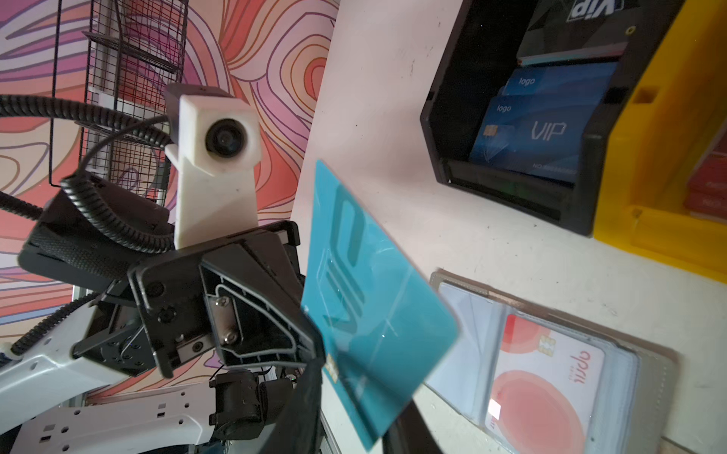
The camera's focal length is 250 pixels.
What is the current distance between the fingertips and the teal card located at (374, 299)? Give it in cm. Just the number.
3.7

